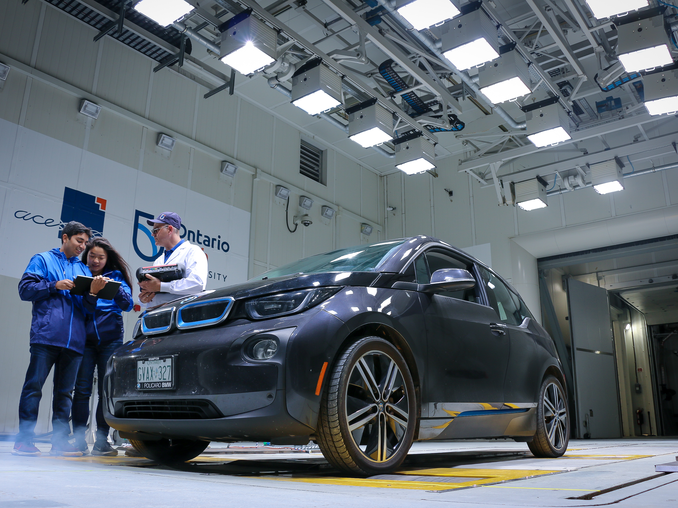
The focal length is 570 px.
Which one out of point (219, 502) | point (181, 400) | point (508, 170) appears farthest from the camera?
point (508, 170)

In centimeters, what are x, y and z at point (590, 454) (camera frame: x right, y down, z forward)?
(184, 147, 419)

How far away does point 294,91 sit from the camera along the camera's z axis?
7.92m

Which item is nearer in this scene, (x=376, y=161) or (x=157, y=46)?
(x=157, y=46)

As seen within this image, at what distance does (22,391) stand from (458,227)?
10.8 m

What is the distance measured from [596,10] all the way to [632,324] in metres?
14.6

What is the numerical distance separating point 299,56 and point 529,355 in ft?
20.4

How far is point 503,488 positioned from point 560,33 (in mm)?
7201

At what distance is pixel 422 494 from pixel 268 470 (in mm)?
1168

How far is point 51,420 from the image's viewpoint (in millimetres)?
6535

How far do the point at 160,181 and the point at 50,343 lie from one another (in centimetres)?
598

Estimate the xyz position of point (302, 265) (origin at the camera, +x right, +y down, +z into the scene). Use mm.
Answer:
(-216, 68, 3334)

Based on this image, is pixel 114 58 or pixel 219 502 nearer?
pixel 219 502

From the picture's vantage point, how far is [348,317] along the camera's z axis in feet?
7.67

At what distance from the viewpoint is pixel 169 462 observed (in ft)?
9.75

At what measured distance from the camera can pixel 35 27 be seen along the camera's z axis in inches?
304

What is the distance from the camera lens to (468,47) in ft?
22.3

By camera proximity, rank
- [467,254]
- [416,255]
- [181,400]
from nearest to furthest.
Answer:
[181,400]
[416,255]
[467,254]

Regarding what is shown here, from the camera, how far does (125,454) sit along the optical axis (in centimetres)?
370

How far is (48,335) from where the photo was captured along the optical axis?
3.41 m

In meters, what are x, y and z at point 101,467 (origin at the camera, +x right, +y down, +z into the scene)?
(-1.07, 0.96, 2.51)

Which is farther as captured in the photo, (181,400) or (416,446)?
(416,446)

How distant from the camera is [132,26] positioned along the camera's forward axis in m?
8.16
